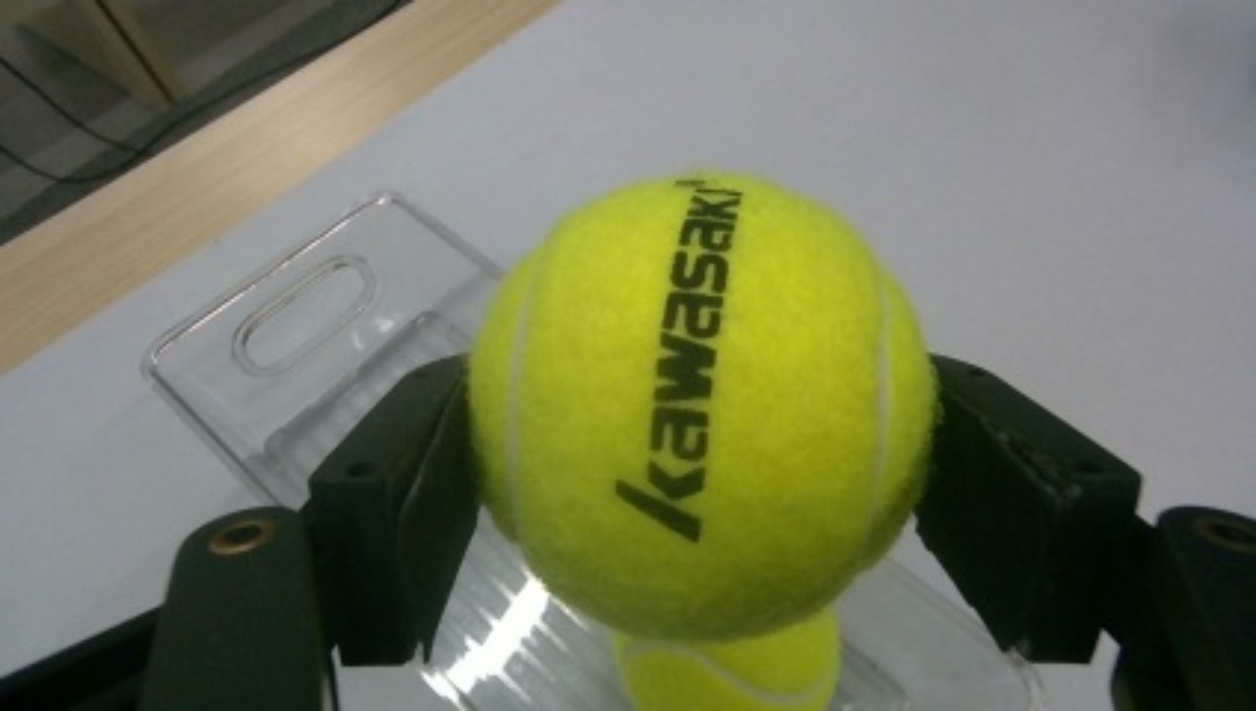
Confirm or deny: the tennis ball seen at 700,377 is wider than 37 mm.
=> yes
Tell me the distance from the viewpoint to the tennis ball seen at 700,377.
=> approximately 58 mm
